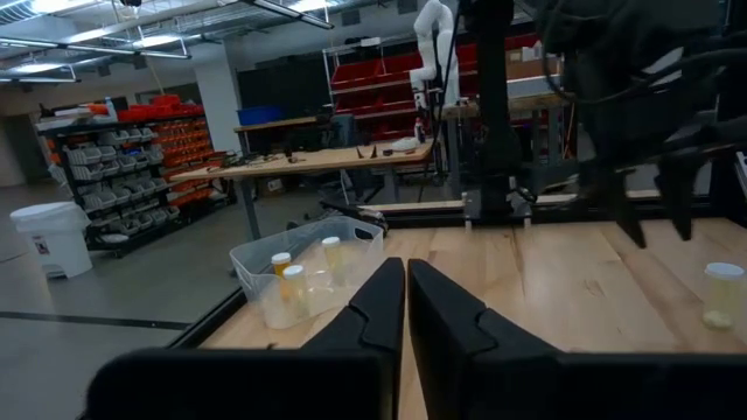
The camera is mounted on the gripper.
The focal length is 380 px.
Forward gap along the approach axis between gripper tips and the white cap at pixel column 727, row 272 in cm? 22.5 cm
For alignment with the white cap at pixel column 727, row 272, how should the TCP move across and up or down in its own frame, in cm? 32.8 cm right, 12.1 cm down
